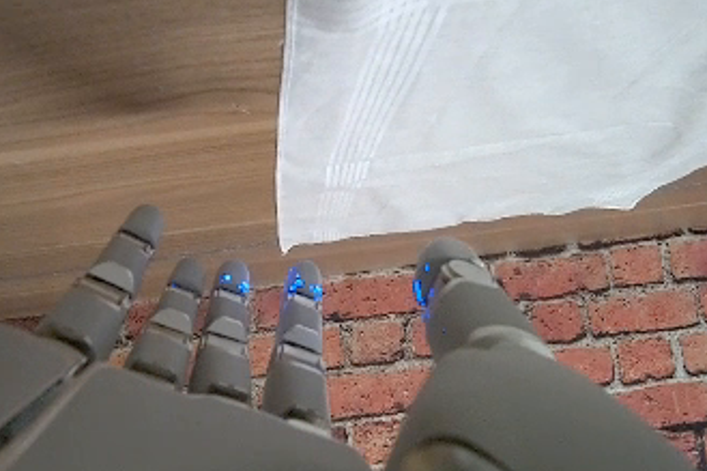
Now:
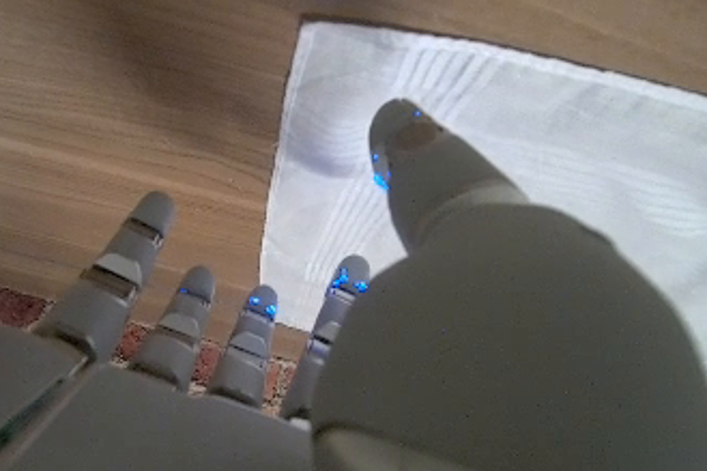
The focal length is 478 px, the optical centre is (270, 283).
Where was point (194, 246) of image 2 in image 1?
[200, 196]
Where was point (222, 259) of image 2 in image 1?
[234, 198]
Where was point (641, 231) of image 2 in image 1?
out of view
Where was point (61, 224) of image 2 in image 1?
[60, 229]
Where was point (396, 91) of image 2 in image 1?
out of view
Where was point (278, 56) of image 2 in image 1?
out of view
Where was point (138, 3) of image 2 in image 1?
out of view
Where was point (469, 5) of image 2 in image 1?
out of view
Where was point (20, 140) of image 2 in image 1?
out of view
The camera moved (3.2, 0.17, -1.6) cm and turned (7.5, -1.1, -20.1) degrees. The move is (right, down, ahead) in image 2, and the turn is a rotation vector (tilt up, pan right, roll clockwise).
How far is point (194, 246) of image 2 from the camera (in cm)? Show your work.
Match in image 1: (200, 196)
Lens distortion: small
Without the rotation = (200, 196) rotated by (-7.5, 1.1, 20.1) degrees = (233, 242)
Disparity in x = 233 − 194 = 39 px
Pixels from centre = 233 − 270 = -37 px
Depth = (focal length × move right − pixels from centre × move ahead) ÷ disparity = (478 × 3.2 − (-37) × (-1.6)) ÷ 39 = (1529.6 − 59.2) ÷ 39 = 1470.4 ÷ 39 = 37.7 cm
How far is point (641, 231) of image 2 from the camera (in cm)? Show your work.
Match in image 1: out of view, so can't triangulate
Depth by eye ≈ 21.4 cm
